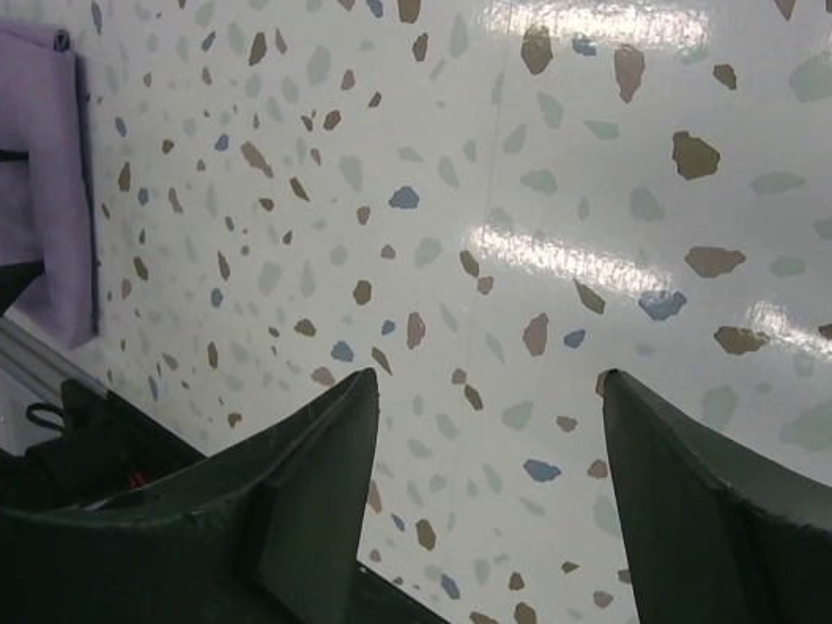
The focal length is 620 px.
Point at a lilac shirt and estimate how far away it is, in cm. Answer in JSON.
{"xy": [33, 191], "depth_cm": 47.5}
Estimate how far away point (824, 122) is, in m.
0.20
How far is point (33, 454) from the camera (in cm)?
47.1
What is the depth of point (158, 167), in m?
0.42
